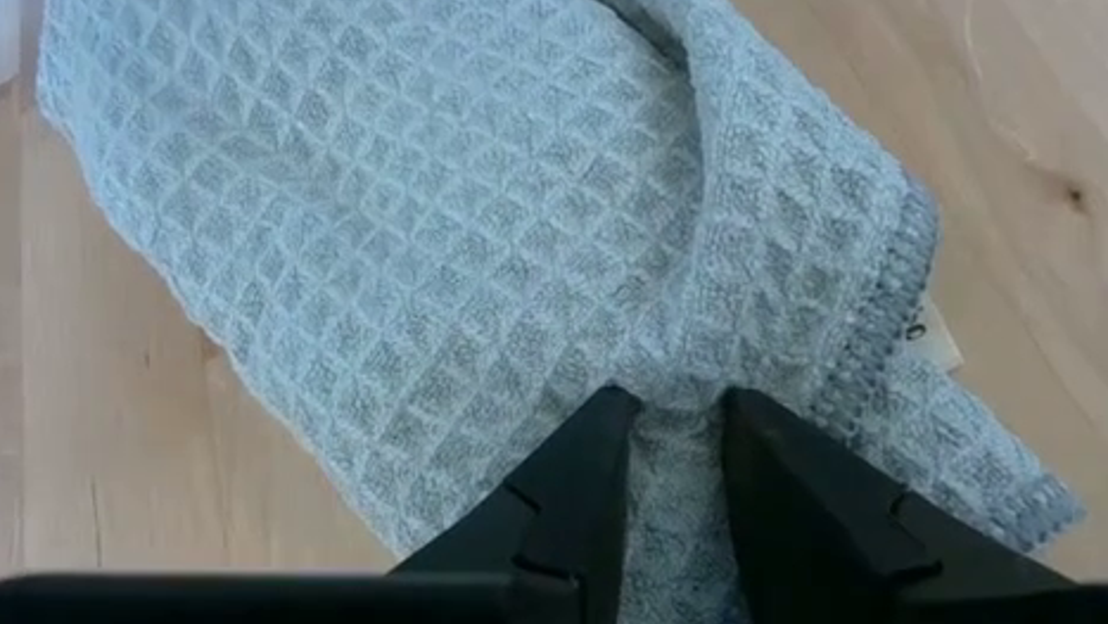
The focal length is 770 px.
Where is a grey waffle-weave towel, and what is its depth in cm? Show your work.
Position in the image: (478, 176)
Edge pixels: (301, 434), (758, 37)
Size in the image = √((758 - 301)² + (434 - 37)²) = 605 px
Physical size ≈ 9.7 cm
Distance from the camera = focal length · physical size / size in the image = 770 · 9.7 / 605 = 12.3 cm
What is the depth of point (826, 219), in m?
0.109
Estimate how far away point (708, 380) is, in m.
0.105
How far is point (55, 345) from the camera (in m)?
0.179
